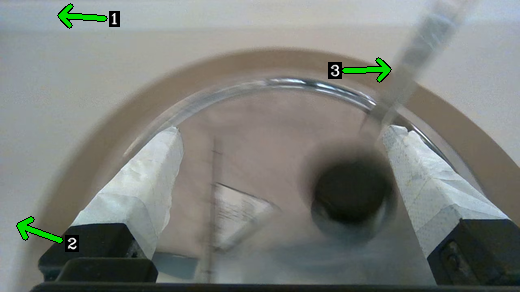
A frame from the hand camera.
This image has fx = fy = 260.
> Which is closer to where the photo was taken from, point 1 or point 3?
Point 3 is nearer.
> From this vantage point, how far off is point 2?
Roughly 16.0cm.
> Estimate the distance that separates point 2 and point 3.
It's about 29.0cm.
